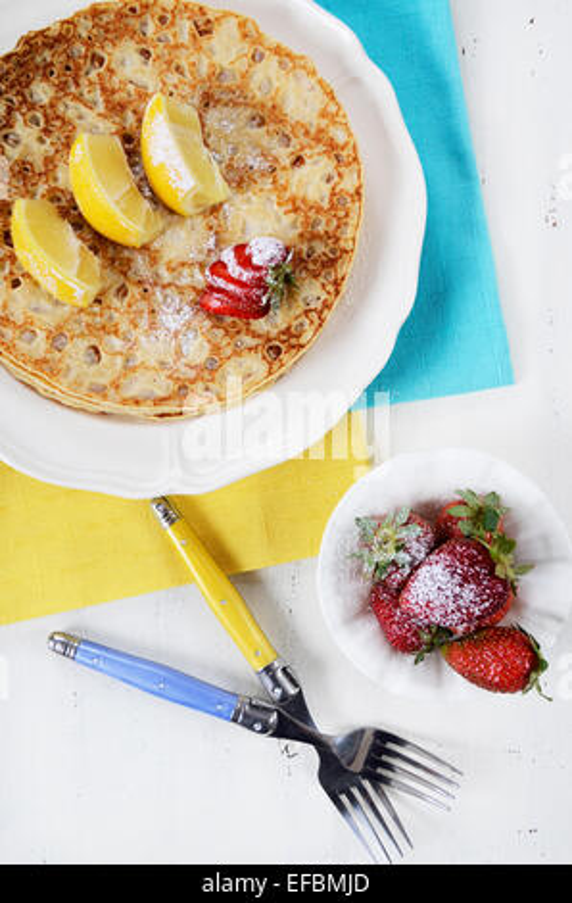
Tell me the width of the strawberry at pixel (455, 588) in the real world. 4.3 cm
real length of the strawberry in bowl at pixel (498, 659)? 5.0 cm
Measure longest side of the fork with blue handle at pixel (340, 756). 22.1 cm
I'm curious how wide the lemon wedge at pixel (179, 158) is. 2.9 cm
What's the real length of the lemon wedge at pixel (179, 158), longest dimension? 5.7 cm
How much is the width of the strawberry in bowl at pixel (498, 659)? 3.1 cm
